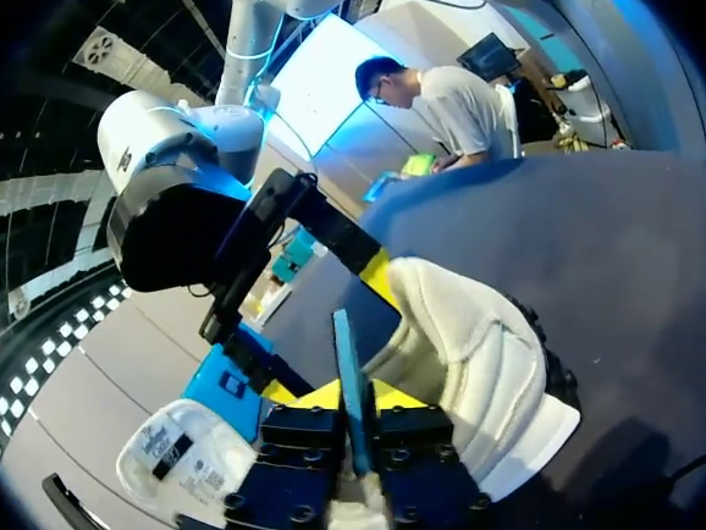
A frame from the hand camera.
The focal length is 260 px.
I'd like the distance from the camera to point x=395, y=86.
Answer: 854 mm
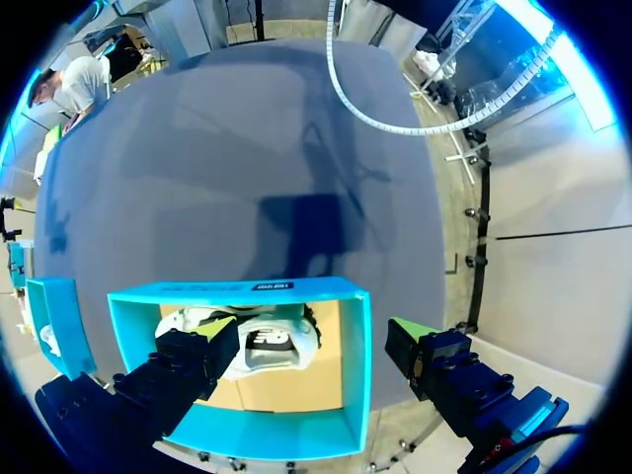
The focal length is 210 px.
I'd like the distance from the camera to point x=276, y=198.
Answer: 356 mm
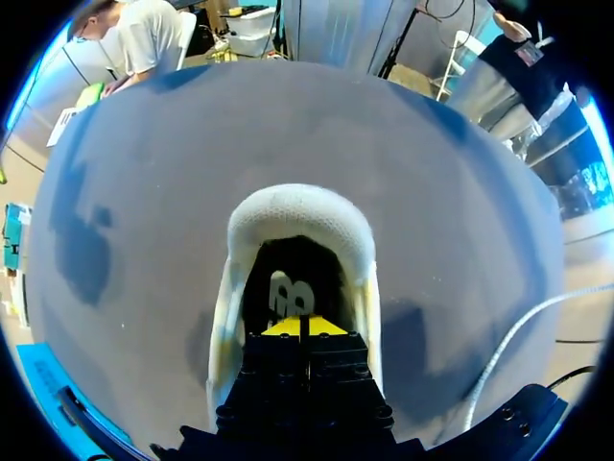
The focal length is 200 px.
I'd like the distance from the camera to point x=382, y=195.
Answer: 183 mm
